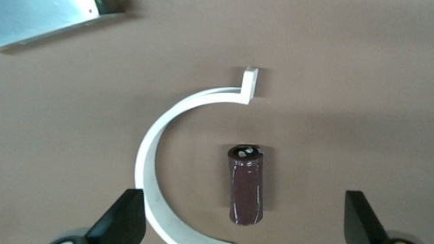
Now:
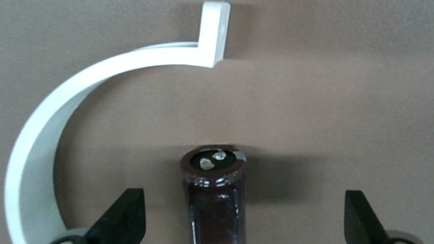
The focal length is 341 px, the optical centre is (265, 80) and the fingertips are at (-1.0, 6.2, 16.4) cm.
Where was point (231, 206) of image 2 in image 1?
[255, 177]
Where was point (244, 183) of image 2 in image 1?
[262, 165]
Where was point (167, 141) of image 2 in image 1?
[220, 140]
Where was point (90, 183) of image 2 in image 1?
[175, 165]
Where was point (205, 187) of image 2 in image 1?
[241, 166]
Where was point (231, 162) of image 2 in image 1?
[256, 154]
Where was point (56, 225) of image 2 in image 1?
[156, 191]
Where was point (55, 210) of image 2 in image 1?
[156, 182]
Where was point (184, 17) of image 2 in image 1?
[233, 74]
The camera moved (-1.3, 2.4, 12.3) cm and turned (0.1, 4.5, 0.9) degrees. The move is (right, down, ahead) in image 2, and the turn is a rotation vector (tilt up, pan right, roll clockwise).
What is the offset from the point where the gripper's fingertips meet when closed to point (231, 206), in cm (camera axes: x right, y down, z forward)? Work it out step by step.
In image 1: (255, 177)
Lens distortion: small
Without the rotation = (255, 177) rotated by (-0.1, -4.5, -0.9) degrees = (230, 179)
Shift in y = 179 - 206 = -27 px
Pixels from centre = 179 - 80 = 99 px
Depth = (focal length × move down - pixels from centre × move ahead) / shift = (341 × 2.4 - 99 × 12.3) / (-27) = (818.4 - 1217.7) / (-27) = -399.3 / (-27) = 14.8 cm
Right of the camera = (x - centre x) × depth / focal length = (231 - 265) × 14.8 / 341 = -1.5 cm
Down from the camera = (y - centre y) × depth / focal length = (206 - 80) × 14.8 / 341 = 5.5 cm
Offset = (right, down, depth) - fingertips = (-1.5, 5.5, 14.8) - (-1.0, 6.2, 16.4) = (-0.5, -0.7, -1.6) cm
Between the fingers? yes
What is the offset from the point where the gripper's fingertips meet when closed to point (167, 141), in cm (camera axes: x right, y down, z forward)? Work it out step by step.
In image 1: (220, 140)
Lens distortion: small
Without the rotation = (220, 140) rotated by (-0.1, -4.5, -0.9) degrees = (193, 142)
Shift in x = 193 - 167 = 26 px
Pixels from centre = 193 - 265 = -72 px
Depth = (focal length × move right - pixels from centre × move ahead) / shift = (341 × (-1.3) - (-72) × 12.3) / 26 = (-443.3 - (-885.6)) / 26 = 442.3 / 26 = 17.0 cm
Right of the camera = (x - centre x) × depth / focal length = (167 - 265) × 17.0 / 341 = -4.9 cm
Down from the camera = (y - centre y) × depth / focal length = (141 - 80) × 17.0 / 341 = 3.0 cm
Offset = (right, down, depth) - fingertips = (-4.9, 3.0, 17.0) - (-1.0, 6.2, 16.4) = (-3.9, -3.2, 0.6) cm
Between the fingers? no
